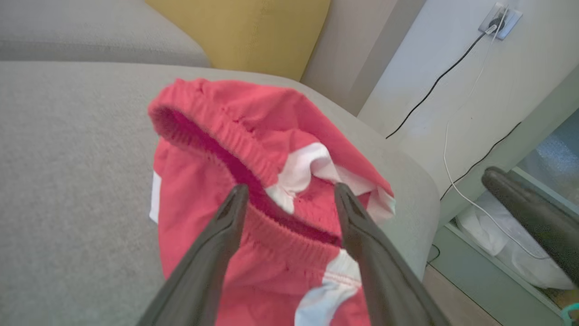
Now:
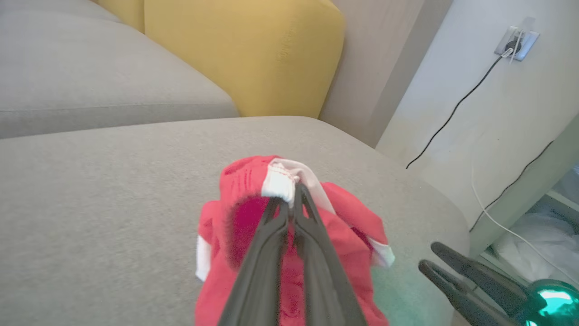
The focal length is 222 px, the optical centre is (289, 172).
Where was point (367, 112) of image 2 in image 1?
[350, 81]
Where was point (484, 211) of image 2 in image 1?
[452, 184]
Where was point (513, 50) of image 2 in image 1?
[496, 27]
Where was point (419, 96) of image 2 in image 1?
[402, 69]
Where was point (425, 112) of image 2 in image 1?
[406, 86]
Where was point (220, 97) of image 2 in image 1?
[191, 49]
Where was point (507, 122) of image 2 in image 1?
[482, 101]
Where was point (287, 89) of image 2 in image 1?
[267, 47]
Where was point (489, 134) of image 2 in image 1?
[464, 112]
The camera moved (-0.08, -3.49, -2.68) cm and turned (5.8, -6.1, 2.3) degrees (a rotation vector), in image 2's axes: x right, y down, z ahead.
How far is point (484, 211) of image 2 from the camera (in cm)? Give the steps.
Same point in image 1: (452, 184)
Lens distortion: too large to triangulate
Estimated depth ≈ 81.6 cm
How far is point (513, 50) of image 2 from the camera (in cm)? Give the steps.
Same point in image 1: (496, 27)
Lens distortion: too large to triangulate
Estimated depth ≈ 65.7 cm
